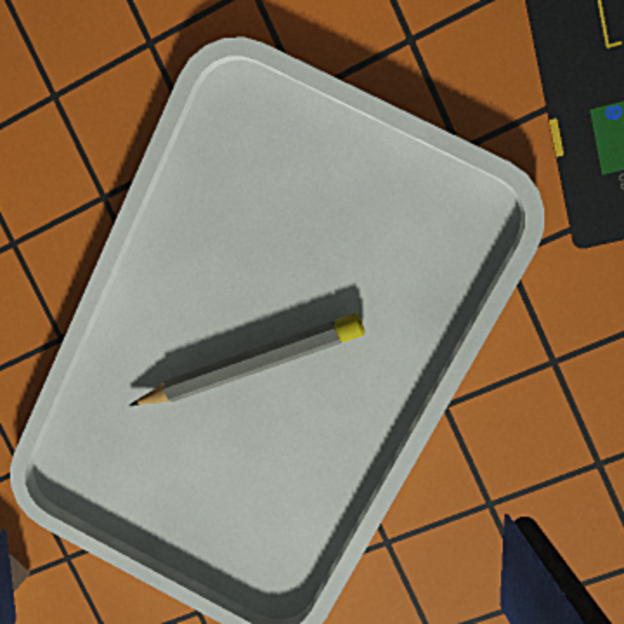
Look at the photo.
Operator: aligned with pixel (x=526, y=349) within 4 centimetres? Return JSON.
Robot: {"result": false}
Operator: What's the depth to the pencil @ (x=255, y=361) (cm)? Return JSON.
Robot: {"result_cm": 26}
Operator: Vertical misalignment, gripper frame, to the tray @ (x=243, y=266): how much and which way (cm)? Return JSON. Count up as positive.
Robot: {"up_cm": 4}
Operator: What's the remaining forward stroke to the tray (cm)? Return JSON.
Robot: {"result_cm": 13}
